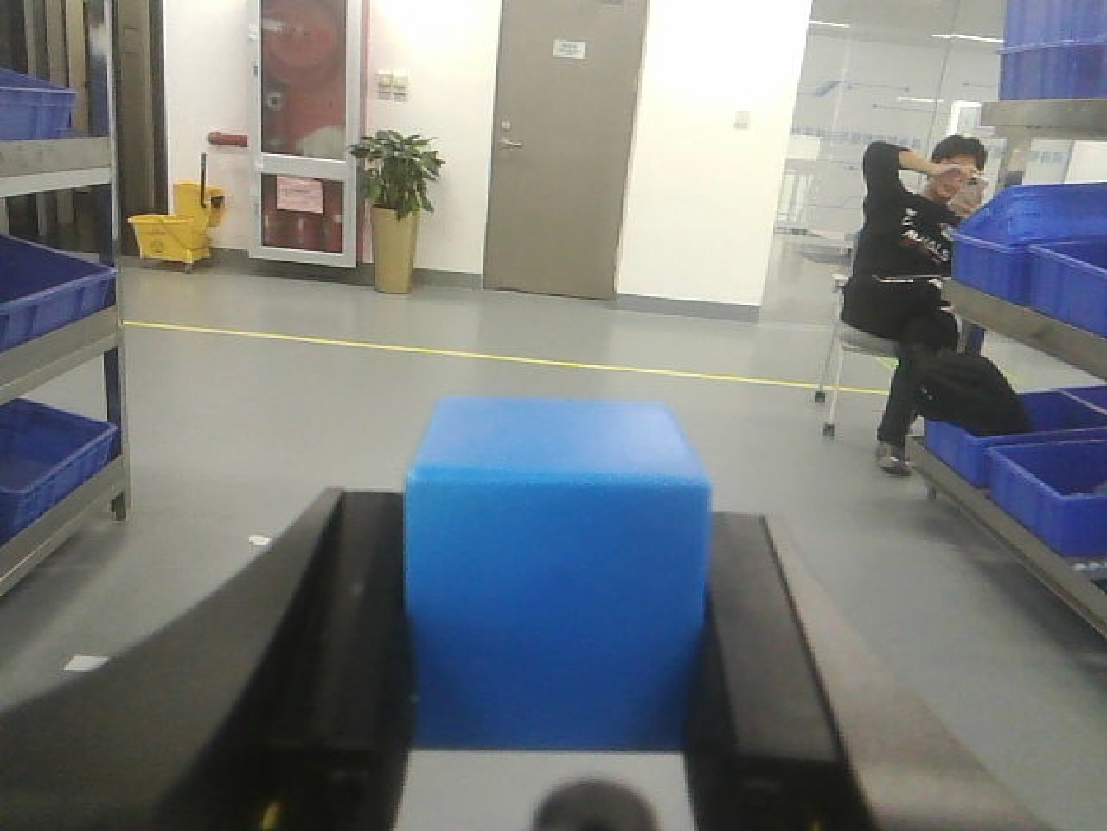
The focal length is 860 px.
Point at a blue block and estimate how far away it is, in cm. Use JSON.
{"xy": [559, 515], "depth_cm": 9.0}
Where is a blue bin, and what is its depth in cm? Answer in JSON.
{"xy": [1043, 483], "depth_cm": 211.0}
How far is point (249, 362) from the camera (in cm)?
368.4
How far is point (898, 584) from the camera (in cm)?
232.0
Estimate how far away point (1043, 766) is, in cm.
167.3
